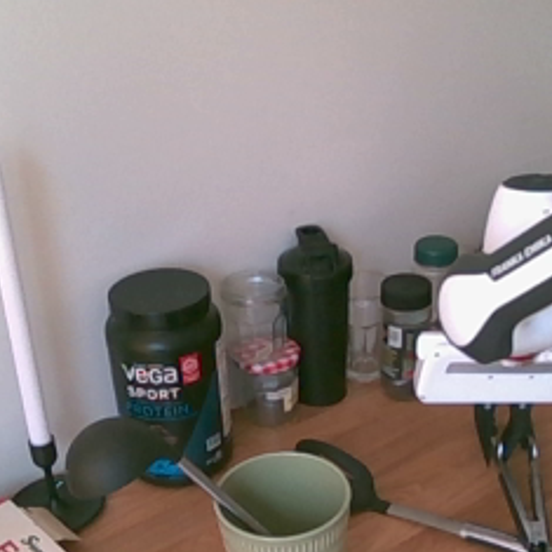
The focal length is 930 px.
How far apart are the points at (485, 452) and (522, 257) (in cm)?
37.8
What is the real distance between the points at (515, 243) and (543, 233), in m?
0.038
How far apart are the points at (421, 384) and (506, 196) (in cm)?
22.5
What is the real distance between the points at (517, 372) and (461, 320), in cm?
20.8
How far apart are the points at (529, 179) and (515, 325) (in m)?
0.189
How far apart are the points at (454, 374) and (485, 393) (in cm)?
4.3
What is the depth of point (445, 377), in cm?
99.1
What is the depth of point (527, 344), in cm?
81.2
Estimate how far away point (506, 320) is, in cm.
76.6
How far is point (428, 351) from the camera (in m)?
0.979
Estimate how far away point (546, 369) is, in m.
0.991
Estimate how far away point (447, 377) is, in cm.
99.1
